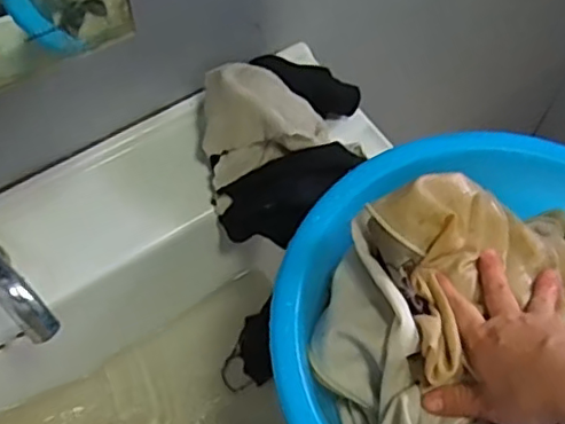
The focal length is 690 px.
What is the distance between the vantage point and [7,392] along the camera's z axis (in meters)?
0.654

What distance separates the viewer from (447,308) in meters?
0.498

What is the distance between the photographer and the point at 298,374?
48.7cm

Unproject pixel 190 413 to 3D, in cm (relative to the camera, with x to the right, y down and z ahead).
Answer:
(-9.3, 20.5, 70.3)

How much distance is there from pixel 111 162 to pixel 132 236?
0.075 metres

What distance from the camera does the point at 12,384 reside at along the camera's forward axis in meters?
0.657

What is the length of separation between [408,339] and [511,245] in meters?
0.146

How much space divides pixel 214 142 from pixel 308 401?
0.934 feet

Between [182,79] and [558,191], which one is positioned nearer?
[558,191]

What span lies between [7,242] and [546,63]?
1172mm

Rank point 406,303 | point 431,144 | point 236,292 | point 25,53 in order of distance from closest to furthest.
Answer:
1. point 25,53
2. point 406,303
3. point 431,144
4. point 236,292

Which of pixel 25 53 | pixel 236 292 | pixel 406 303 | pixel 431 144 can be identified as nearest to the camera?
pixel 25 53

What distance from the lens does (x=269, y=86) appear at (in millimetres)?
653

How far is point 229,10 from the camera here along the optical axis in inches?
28.62

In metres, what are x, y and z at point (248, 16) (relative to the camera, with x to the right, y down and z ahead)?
(-0.036, -0.208, 0.734)

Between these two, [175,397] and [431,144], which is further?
[175,397]

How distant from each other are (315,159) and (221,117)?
3.88 inches

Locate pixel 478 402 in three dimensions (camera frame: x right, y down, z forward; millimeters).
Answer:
(134, 130, 466)

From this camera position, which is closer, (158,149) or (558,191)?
(558,191)

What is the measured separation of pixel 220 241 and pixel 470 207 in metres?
0.282

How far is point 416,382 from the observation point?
490 mm

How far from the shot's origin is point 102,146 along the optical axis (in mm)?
682

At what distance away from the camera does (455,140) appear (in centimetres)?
58.0
